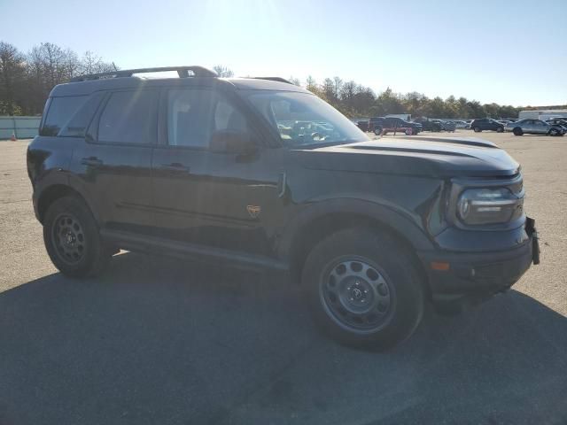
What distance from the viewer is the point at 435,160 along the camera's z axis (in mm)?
2939

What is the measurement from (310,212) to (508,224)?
133 centimetres

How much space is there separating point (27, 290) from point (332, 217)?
3.22 metres

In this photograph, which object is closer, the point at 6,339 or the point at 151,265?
the point at 6,339

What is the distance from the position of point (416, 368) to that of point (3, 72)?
7059cm

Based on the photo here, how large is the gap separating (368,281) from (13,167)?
16.1 meters

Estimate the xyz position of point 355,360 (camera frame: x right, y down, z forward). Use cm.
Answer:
(50, 103, 316)

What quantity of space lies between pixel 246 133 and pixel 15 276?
3227 millimetres

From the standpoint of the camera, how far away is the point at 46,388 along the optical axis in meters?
2.86

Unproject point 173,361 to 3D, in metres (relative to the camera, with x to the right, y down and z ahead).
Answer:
(-0.77, 1.04, 3.17)

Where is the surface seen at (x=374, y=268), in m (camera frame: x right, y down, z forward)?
(0.63, 0.39, 3.15)

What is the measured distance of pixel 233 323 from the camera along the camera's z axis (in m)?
3.76

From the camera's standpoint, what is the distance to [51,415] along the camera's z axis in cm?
259

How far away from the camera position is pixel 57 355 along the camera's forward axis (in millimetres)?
3266

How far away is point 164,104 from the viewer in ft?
13.5

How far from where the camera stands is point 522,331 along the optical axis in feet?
11.5

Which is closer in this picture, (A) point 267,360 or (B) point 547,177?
(A) point 267,360

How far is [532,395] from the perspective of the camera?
2.71 metres

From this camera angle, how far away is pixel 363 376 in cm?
296

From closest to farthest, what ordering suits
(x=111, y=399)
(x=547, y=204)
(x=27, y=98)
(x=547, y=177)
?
(x=111, y=399) → (x=547, y=204) → (x=547, y=177) → (x=27, y=98)

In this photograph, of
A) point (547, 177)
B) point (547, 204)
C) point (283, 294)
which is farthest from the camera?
point (547, 177)

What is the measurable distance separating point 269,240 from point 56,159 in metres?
2.70

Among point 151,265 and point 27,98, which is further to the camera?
point 27,98
